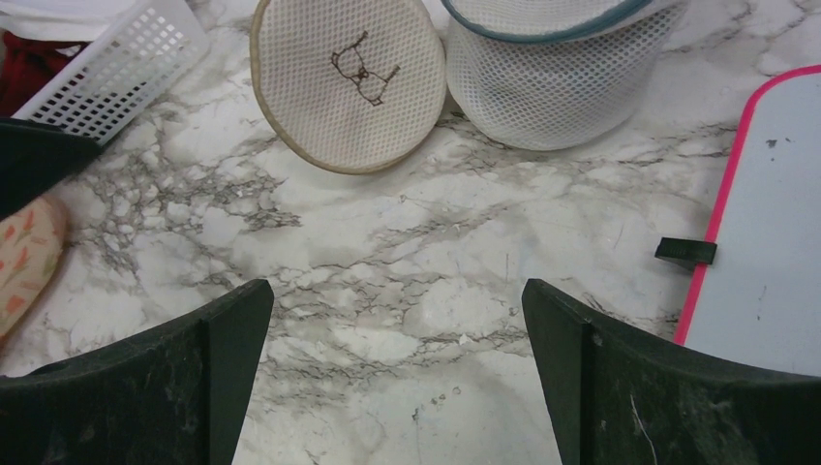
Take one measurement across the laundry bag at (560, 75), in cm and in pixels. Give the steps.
True span ≈ 14.8 cm
Opposite edges: (446, 75), (650, 75)
Span in pixels = 650 − 446 = 204 px
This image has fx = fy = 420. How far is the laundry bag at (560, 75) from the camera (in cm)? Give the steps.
Distance from the camera = focal length × true span / span in pixels = 420 × 14.8 / 204 = 30.5 cm
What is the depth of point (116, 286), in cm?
45.5
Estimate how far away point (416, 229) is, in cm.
35.9
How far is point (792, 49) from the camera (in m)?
0.31
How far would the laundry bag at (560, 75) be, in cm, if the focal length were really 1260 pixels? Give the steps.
Distance from the camera = focal length × true span / span in pixels = 1260 × 14.8 / 204 = 91.4 cm
